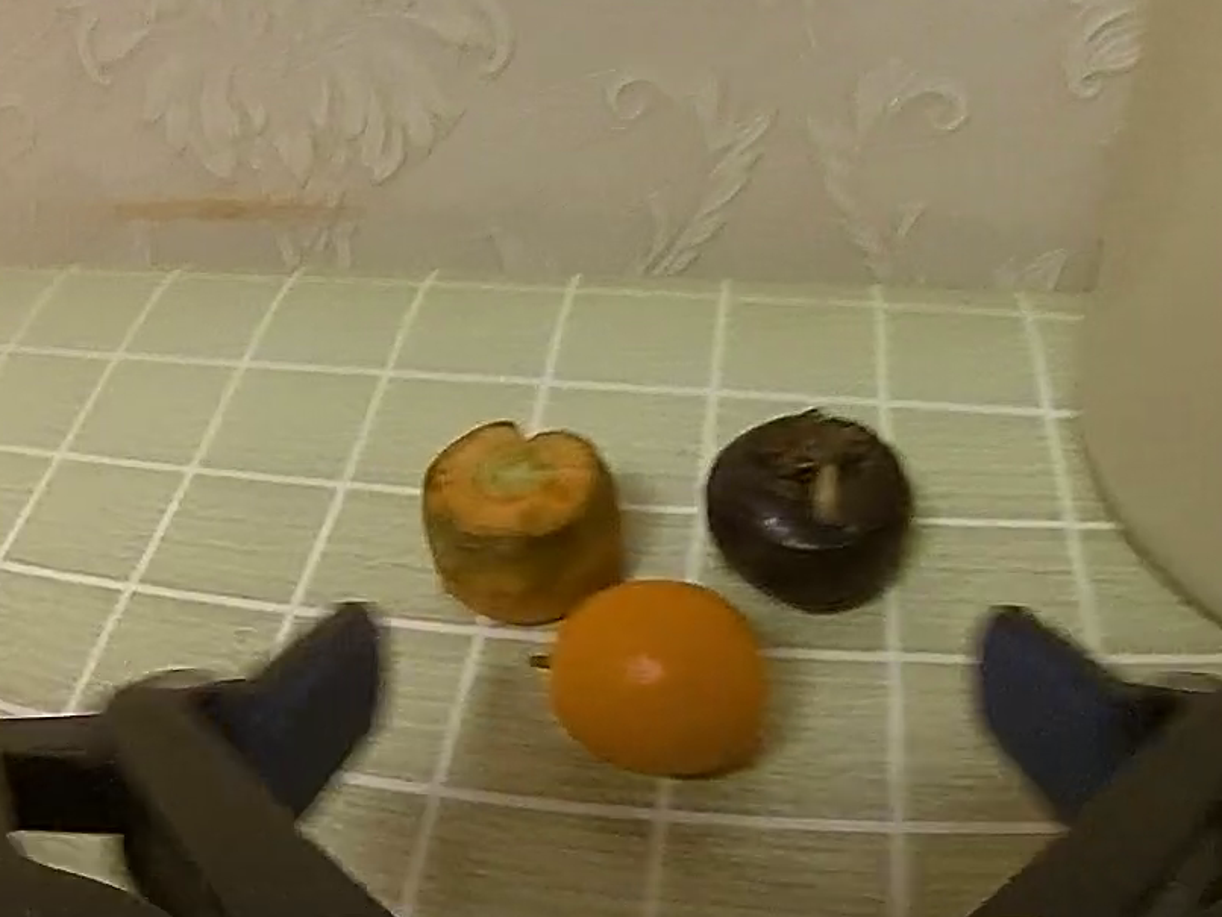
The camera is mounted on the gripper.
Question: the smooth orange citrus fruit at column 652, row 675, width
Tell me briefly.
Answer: 3.3 cm

